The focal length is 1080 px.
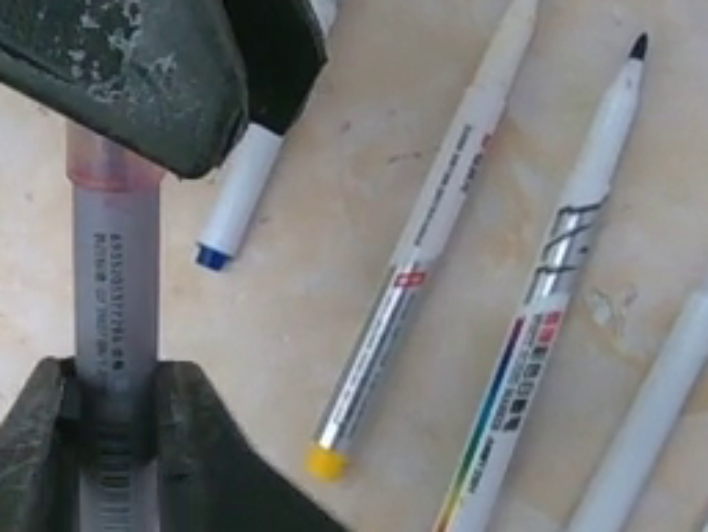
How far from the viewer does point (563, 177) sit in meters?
0.270

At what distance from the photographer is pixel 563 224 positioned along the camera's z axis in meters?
0.262

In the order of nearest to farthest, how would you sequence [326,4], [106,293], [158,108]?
[158,108] < [106,293] < [326,4]

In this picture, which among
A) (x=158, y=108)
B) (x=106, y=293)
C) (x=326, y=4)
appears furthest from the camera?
(x=326, y=4)

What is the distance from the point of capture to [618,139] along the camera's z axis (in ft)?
0.862

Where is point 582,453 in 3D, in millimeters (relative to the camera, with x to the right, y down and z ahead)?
(53, 44, 270)

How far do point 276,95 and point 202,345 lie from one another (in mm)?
154

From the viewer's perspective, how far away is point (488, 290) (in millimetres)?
271

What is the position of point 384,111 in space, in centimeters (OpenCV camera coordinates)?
(0.7, -3.8, 27.1)

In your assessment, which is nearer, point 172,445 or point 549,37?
point 172,445

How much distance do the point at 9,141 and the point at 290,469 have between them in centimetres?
11.1

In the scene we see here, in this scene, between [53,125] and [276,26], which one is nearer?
[276,26]

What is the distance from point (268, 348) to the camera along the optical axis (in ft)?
0.892

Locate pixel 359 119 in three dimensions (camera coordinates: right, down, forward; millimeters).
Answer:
(1, -36, 271)

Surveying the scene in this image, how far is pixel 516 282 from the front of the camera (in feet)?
0.888

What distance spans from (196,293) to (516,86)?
0.305 feet

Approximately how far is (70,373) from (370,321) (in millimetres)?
136

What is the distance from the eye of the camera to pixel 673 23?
270 millimetres

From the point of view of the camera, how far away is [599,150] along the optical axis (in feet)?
0.861

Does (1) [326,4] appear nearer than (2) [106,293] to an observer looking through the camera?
No

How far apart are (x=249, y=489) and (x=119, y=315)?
43mm

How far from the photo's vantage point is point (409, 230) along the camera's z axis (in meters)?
0.263
